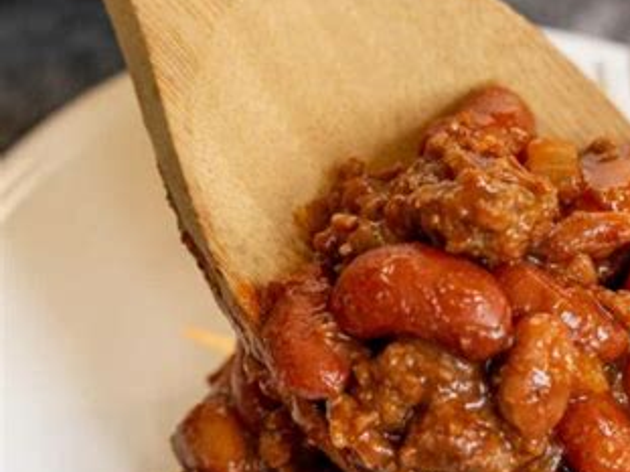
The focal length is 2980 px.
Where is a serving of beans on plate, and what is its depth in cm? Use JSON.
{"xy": [519, 430], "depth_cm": 28.4}
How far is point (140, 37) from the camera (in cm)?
31.0
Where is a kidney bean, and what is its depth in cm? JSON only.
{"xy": [424, 300], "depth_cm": 28.4}
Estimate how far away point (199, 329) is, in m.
0.334
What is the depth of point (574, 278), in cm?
29.6
